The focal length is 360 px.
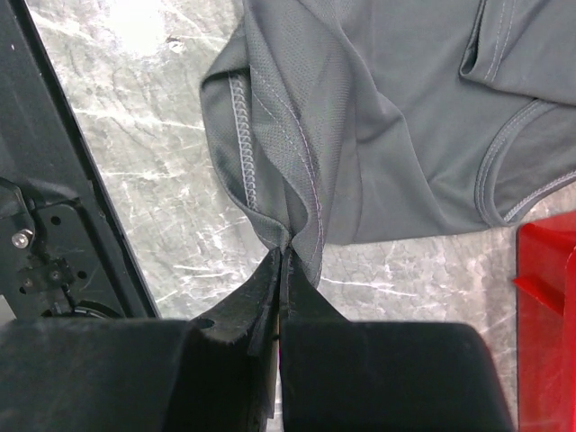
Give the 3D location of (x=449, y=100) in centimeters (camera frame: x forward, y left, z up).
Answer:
(23.7, -10.4, 7.7)

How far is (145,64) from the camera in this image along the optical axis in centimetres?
21.2

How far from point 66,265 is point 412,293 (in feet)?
0.832

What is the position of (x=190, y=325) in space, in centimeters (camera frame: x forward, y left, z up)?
(3.5, 1.1, -1.1)

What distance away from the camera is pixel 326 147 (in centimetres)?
17.8

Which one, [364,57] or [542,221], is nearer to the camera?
[364,57]

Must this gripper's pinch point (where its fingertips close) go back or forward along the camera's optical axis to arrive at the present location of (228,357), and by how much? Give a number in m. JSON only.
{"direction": "back", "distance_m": 0.103}

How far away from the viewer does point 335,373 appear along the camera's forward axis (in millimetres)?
31

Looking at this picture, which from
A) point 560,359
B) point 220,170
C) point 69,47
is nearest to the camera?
point 220,170

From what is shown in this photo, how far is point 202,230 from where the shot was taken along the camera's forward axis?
247 millimetres

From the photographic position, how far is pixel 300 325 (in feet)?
0.111

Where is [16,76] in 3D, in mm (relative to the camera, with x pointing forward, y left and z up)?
(205, 163, 81)

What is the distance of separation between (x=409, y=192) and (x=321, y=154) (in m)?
0.104

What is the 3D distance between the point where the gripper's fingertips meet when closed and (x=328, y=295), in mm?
135

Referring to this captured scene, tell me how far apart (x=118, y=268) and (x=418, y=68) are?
24.4 centimetres

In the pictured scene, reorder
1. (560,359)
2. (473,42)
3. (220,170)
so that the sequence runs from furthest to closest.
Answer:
1. (560,359)
2. (473,42)
3. (220,170)

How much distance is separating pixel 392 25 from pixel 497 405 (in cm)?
23.7

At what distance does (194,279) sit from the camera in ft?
0.844

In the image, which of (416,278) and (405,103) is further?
(416,278)

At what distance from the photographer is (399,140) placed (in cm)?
23.5

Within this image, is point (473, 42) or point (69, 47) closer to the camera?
point (69, 47)

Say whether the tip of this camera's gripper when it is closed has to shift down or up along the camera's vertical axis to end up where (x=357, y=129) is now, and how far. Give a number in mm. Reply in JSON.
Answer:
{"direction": "up", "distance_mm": 70}

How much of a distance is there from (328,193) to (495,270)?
0.184m

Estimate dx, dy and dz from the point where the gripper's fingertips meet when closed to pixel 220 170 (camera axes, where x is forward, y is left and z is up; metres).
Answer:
(0.031, 0.032, 0.041)

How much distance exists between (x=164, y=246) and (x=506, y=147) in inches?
9.94

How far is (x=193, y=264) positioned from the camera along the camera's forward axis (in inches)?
9.98

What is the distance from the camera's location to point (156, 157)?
22.9cm
